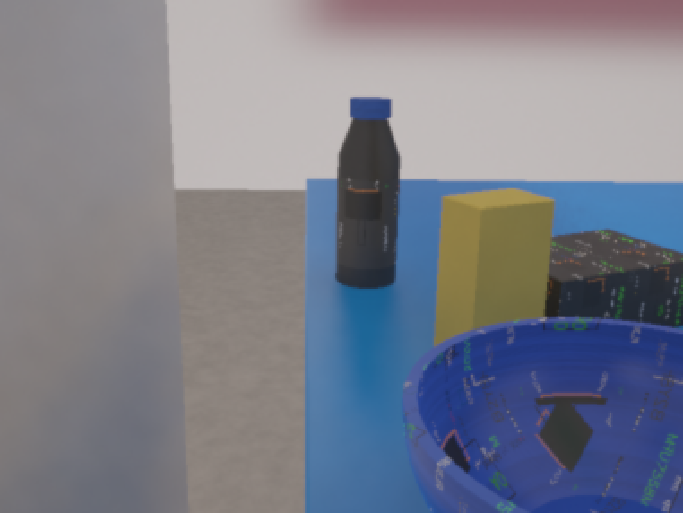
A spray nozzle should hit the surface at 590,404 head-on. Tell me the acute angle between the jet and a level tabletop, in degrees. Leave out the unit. 35
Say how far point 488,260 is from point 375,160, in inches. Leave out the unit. 5.8
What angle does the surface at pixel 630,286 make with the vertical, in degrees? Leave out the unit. 0
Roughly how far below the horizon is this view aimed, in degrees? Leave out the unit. 17
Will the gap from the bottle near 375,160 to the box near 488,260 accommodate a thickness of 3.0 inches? Yes.
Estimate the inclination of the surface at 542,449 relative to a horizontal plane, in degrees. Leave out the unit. 42
